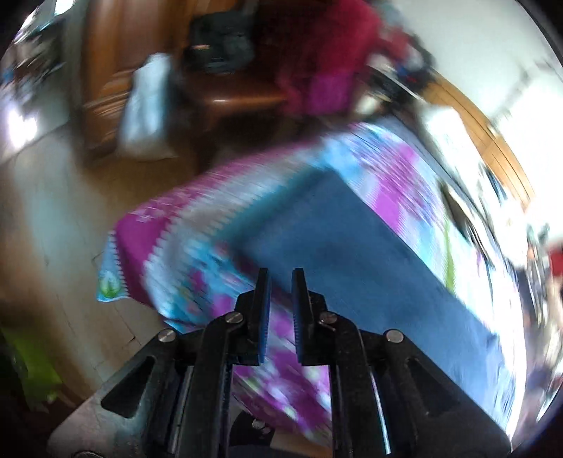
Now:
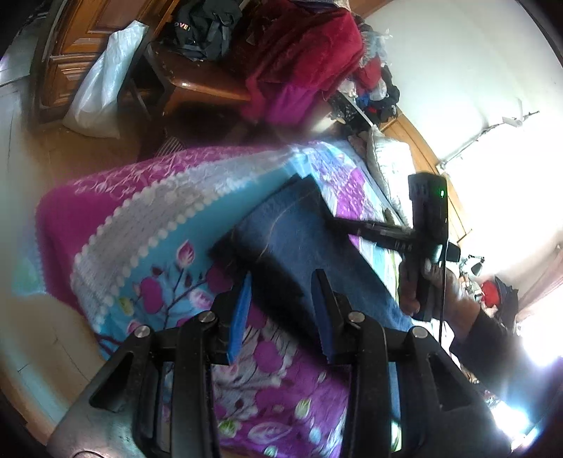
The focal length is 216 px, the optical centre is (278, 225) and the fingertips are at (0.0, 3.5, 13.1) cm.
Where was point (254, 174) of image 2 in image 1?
[284, 177]
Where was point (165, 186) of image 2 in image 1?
[205, 203]
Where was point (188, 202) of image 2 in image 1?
[224, 213]
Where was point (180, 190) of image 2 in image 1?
[217, 204]
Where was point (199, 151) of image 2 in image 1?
[233, 166]
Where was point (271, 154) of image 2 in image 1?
[304, 154]
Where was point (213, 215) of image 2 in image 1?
[245, 220]
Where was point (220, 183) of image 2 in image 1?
[251, 192]
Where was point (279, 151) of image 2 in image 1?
[314, 148]
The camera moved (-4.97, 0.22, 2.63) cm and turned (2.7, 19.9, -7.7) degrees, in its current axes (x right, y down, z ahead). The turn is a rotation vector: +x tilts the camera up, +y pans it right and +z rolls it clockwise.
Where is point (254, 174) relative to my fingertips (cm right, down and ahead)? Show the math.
In image 1: (284, 177)
Lens distortion: small
Without the rotation = (284, 177) rotated by (-2.7, -19.9, 7.7) degrees = (213, 182)
Shift in x = 213 - 254 = -41 px
Pixels from centre = 213 - 278 = -65 px
Depth = (focal length * move right - pixels from centre * move ahead) / shift = (216 * (-4.97) - (-65) * 2.63) / (-41) = (-1073.52 - (-170.95)) / (-41) = -902.57 / (-41) = 22.0 cm
Right of the camera ~ -2.5 cm
Down from the camera ~ -5.4 cm
From the fingertips = (right, down, depth) - fingertips = (-2.5, -5.4, 22.0) - (0.0, 3.5, 13.1) = (-2.5, -8.9, 8.9) cm
Between the fingers? no
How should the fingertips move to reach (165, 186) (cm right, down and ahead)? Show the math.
In image 1: (205, 203)
Lens distortion: too large to triangulate
Depth by eye ~ 14.0 cm
Right of the camera ~ -8.2 cm
Down from the camera ~ -2.9 cm
From the fingertips = (right, down, depth) - fingertips = (-8.2, -2.9, 14.0) - (0.0, 3.5, 13.1) = (-8.2, -6.4, 0.9) cm
Between the fingers? no
